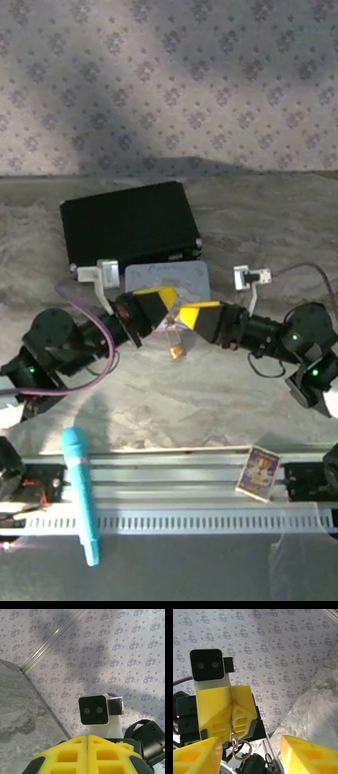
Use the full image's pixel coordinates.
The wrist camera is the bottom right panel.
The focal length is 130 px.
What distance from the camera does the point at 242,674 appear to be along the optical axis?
0.693 metres

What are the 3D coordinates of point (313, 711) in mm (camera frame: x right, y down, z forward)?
(225, 78, 530)

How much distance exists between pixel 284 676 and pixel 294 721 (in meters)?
0.241

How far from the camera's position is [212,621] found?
25.75 inches

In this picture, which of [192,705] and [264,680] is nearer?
[192,705]

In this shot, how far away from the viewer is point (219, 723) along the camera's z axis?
0.107 m

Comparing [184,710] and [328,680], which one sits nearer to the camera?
[184,710]

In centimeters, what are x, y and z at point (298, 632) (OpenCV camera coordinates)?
(21.8, -30.1, 69.0)

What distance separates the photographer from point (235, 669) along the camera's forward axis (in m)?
0.688

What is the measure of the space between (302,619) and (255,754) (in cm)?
66.9

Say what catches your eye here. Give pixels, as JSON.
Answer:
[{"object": "key", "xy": [231, 727]}, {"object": "metal ring", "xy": [241, 749]}]

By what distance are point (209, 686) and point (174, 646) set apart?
2.105 feet

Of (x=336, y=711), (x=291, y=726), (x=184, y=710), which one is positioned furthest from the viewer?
(x=291, y=726)

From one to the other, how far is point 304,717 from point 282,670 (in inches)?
10.47

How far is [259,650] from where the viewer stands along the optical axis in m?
0.686

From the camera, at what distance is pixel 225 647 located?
67.3 cm

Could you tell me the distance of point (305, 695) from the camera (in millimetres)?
653

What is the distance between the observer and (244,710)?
0.372 ft
